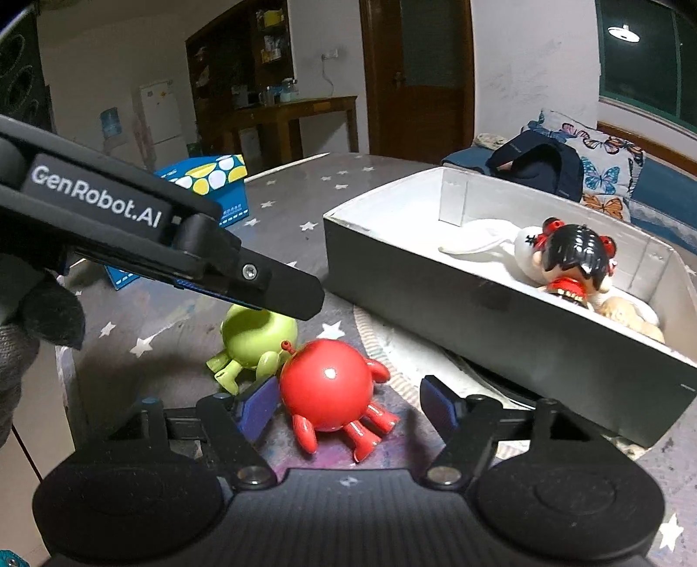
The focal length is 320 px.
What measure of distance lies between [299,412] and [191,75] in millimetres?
5131

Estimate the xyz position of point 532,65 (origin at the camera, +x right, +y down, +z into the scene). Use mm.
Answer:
(1064, -1366, 1259)

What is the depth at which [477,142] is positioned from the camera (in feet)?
4.34

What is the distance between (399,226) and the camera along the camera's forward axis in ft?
1.04

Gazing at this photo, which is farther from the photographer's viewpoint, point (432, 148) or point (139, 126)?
point (139, 126)

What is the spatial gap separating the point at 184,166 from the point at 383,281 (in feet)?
1.22

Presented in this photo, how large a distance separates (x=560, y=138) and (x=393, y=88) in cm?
144.8

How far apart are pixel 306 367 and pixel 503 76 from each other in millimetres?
2104

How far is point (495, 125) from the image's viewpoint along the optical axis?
1.64 m

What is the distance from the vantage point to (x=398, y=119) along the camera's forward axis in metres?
2.28

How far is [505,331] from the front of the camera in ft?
0.55

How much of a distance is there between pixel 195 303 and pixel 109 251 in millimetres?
241

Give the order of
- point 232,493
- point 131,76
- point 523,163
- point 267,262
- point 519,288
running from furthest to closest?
point 131,76 > point 523,163 > point 519,288 > point 267,262 > point 232,493

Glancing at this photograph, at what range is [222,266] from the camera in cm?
8.9

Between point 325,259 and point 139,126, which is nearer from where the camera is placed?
point 325,259

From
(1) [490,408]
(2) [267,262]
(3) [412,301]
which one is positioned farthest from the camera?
(3) [412,301]

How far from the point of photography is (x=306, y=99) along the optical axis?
2167 mm

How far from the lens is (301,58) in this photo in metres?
2.25

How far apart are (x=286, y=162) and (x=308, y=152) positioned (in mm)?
1007

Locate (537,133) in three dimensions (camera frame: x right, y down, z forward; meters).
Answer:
(0.709, -0.634, 0.942)

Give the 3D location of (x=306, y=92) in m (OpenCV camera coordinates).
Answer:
(-0.375, -1.867, 2.432)

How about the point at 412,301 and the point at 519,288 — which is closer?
the point at 519,288

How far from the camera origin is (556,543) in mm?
31
